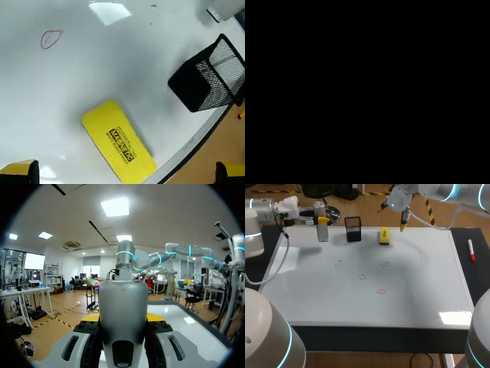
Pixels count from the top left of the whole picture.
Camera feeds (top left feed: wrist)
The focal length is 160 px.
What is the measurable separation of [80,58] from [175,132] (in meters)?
0.182

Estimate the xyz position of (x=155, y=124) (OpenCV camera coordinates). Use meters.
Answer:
(0.048, 0.048, 0.224)

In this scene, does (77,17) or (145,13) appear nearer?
(77,17)

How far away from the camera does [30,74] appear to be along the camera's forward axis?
196 mm

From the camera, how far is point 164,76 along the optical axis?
24.8 cm

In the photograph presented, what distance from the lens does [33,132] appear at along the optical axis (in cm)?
17.9

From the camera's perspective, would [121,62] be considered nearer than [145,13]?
Yes

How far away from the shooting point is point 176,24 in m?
0.288

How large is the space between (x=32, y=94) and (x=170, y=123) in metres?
0.206

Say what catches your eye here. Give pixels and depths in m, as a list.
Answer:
- red circles [51, 39]: 0.216 m
- eraser [118, 142]: 0.179 m

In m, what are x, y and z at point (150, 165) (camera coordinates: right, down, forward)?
(0.035, 0.093, 0.181)

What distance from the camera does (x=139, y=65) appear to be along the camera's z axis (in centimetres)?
24.1

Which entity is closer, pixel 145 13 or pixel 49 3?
pixel 49 3

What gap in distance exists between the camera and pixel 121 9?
263 millimetres

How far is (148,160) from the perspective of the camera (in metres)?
0.182

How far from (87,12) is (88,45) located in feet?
0.227

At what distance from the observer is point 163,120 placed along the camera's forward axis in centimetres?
22.9

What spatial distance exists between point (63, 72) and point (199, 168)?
1304 mm
